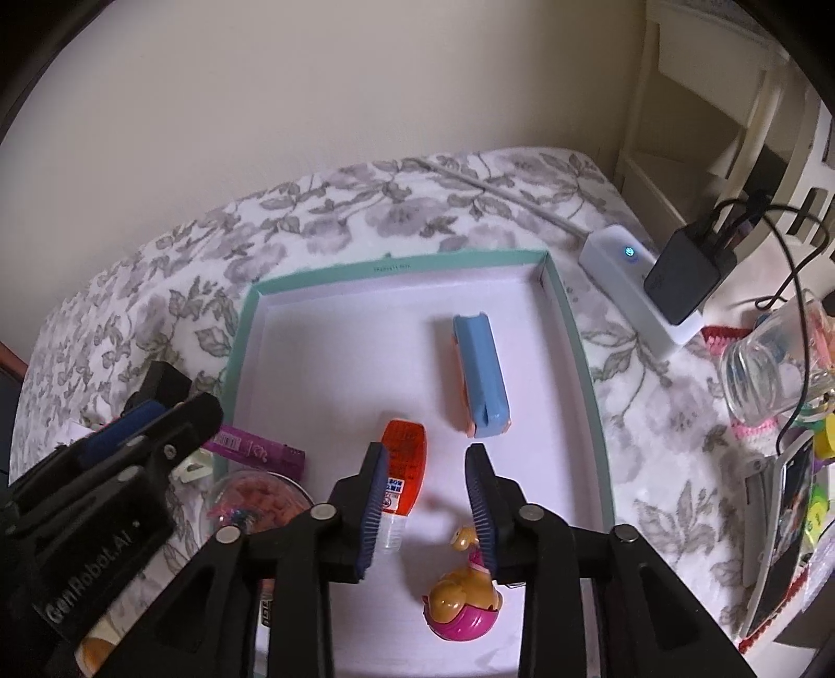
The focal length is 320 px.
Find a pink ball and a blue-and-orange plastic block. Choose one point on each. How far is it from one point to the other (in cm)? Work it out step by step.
Pink ball: at (462, 600), depth ≈ 11.5 cm
Blue-and-orange plastic block: at (480, 376), depth ≈ 15.8 cm
Gap in the image plane ≈ 10.0 cm
Depth gap = 15.8 - 11.5 = 4.3 cm
Total distance = √(gap in the image plane² + depth gap²) = √(10.0² + 4.3²) = 10.9 cm
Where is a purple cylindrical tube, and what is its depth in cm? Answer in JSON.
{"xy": [256, 449], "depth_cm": 16.6}
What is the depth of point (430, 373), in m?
0.21
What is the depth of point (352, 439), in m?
0.19
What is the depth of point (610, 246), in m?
0.21
